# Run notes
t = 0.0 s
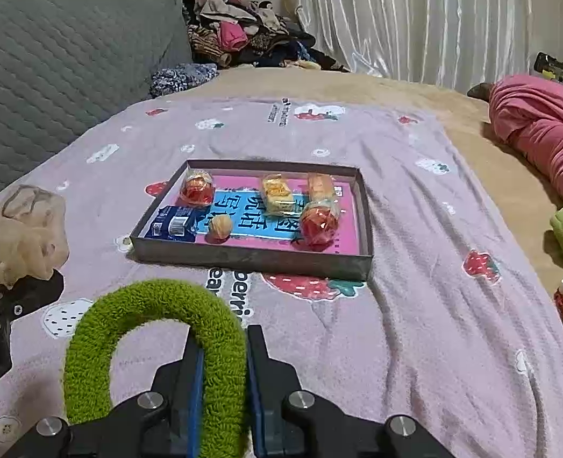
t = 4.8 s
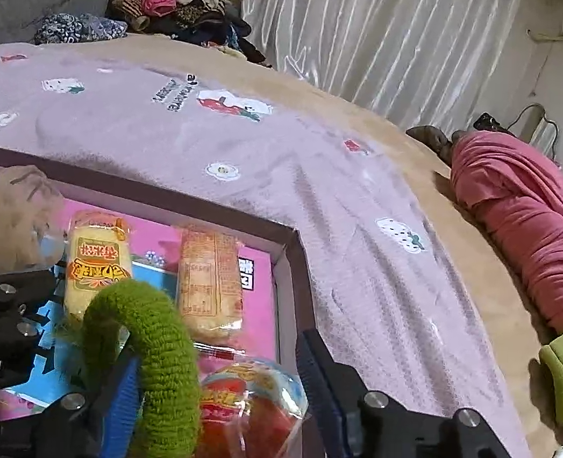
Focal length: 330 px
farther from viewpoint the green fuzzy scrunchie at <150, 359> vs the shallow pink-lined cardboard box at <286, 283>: the shallow pink-lined cardboard box
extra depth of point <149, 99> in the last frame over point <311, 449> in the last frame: 310mm
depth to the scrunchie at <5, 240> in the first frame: 113mm
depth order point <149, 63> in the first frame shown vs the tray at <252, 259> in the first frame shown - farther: point <149, 63> in the first frame shown
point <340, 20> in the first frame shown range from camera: 2131mm
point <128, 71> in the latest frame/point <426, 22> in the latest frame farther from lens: point <426, 22> in the latest frame
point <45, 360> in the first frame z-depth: 249mm
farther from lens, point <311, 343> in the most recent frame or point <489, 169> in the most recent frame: point <489, 169> in the most recent frame
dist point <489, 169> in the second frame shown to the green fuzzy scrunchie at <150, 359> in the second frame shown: 767mm
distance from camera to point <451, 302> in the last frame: 335mm
